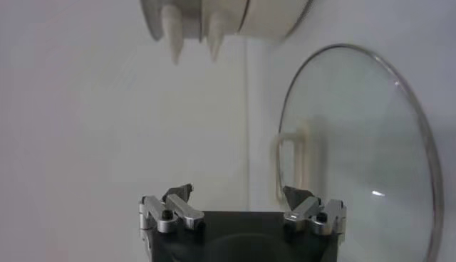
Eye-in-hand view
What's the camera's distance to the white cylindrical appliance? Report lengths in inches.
11.5
